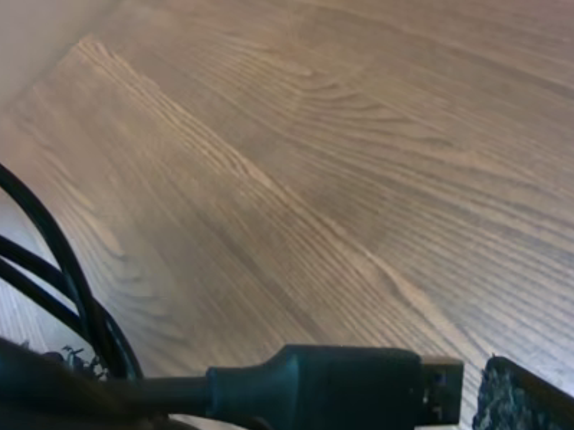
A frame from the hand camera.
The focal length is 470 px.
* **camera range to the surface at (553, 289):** 0.32 meters
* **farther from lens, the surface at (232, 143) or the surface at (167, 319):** the surface at (232, 143)
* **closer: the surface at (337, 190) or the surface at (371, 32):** the surface at (337, 190)
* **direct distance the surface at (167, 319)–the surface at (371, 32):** 0.37 meters
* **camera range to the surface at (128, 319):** 0.45 meters
